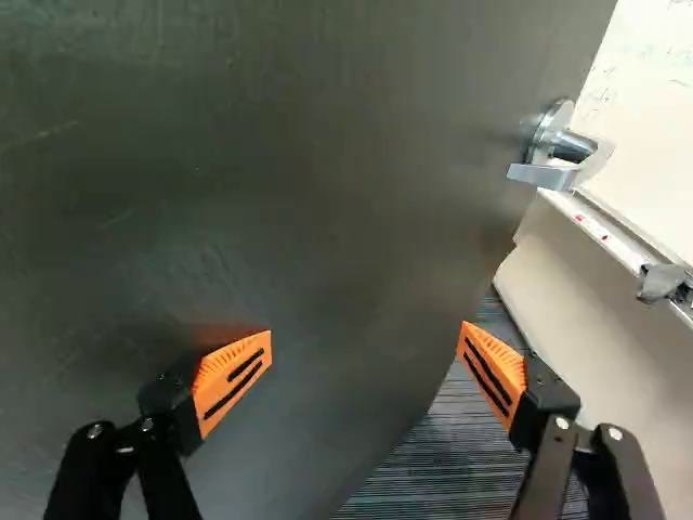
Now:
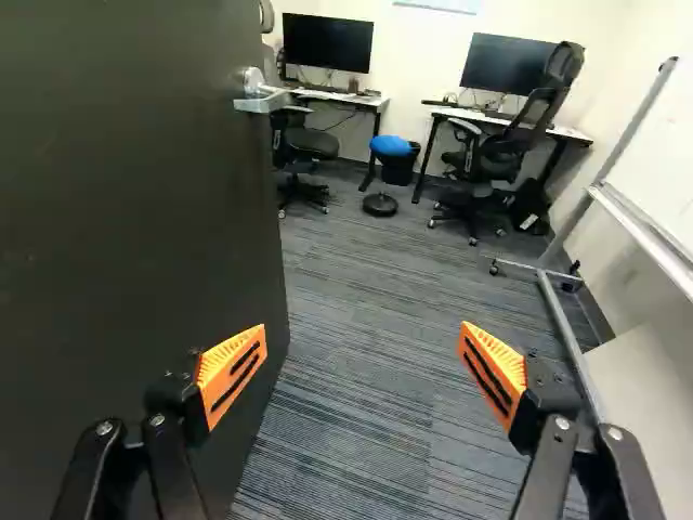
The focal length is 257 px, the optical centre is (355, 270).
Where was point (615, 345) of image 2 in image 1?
[515, 253]
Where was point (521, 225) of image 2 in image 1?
hidden
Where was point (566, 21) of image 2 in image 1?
out of view
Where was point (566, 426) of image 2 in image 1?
on the gripper
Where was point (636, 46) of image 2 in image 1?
out of view
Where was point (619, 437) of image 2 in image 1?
on the gripper
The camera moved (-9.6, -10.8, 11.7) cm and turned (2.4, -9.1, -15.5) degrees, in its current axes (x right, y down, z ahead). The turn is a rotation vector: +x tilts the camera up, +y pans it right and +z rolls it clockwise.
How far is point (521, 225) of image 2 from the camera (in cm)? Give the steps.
Match in image 1: hidden, so can't triangulate
Depth by eye ≈ 220.5 cm
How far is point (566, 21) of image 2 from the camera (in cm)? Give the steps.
Match in image 1: out of view, so can't triangulate
Depth by eye ≈ 193.8 cm
